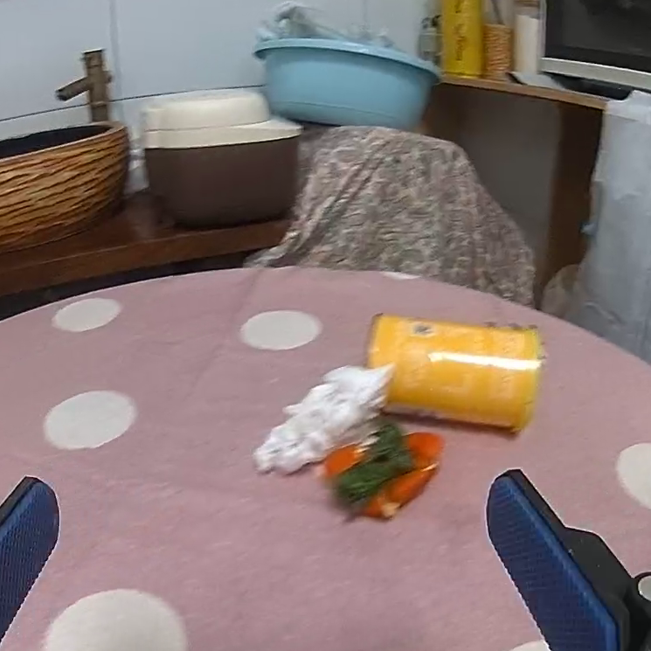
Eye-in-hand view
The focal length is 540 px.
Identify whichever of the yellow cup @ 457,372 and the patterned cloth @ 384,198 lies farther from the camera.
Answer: I think the patterned cloth.
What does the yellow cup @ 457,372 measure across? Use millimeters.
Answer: 60 millimeters or so.
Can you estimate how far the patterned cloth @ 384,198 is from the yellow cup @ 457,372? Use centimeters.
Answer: They're about 54.7 centimeters apart.
